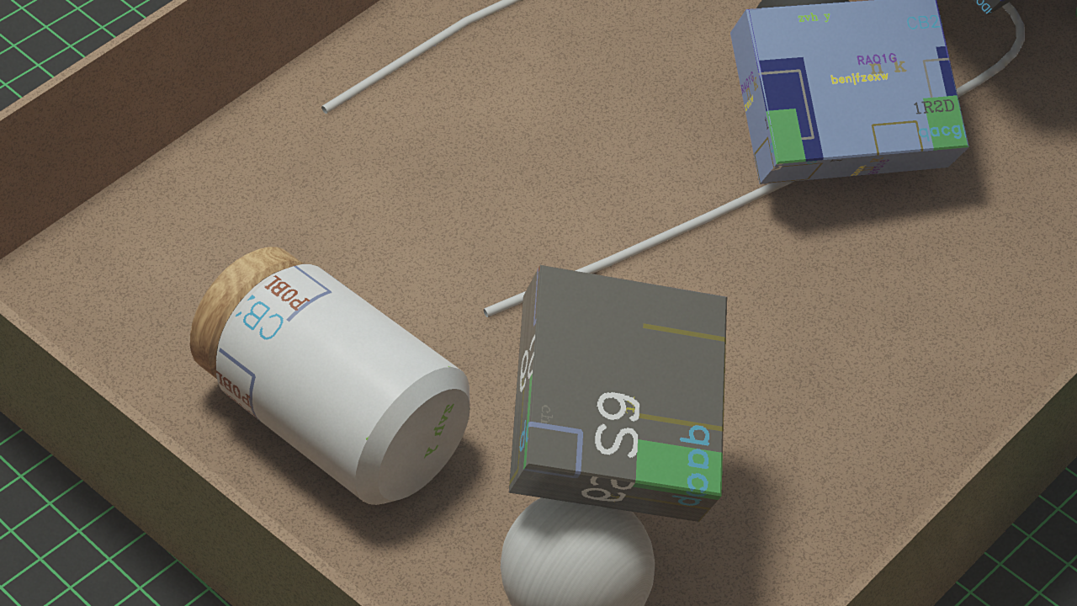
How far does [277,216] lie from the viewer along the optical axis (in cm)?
100.3

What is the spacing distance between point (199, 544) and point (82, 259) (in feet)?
0.586

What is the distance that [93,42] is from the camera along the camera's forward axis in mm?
1080

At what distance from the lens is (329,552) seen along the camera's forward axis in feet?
2.908

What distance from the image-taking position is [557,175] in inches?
40.24

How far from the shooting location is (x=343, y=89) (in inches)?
41.60

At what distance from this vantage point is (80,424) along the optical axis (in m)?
0.877

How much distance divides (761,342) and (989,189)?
139 mm

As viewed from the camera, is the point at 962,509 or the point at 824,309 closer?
the point at 962,509

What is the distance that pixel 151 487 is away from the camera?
86.2cm

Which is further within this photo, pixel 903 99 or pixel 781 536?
pixel 903 99

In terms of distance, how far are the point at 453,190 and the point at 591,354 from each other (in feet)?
0.671

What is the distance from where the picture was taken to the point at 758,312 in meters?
0.970

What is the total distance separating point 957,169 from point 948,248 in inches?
1.93

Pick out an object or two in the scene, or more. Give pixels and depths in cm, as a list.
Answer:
- ball (576, 556): 82.2 cm

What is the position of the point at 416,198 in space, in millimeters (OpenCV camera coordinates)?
(-53, -46, 1012)

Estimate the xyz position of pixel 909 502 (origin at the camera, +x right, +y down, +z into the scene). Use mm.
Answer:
(146, 78, 906)
